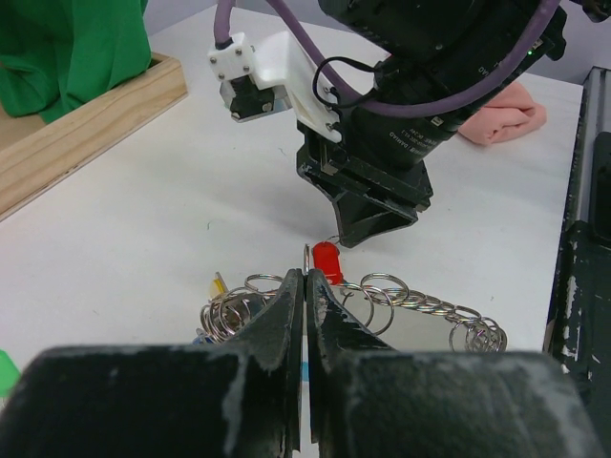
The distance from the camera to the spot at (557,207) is 38.6 centimetres.
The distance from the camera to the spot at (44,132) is 37.7 centimetres.
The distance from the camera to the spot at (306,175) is 23.8 centimetres.
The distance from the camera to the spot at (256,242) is 35.1 centimetres.
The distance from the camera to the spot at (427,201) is 25.5 centimetres.
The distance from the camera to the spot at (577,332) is 29.2 centimetres.
